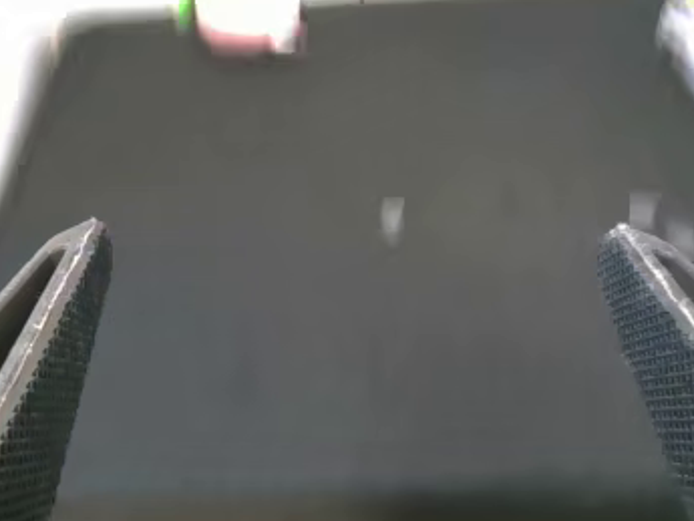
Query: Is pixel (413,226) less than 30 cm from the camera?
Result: nope
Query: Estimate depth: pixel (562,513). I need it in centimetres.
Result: 41.5 cm
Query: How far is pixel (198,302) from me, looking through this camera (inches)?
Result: 20.3 in
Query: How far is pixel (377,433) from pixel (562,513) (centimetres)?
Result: 12.5 cm
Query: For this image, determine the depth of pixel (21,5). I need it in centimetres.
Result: 72.1 cm
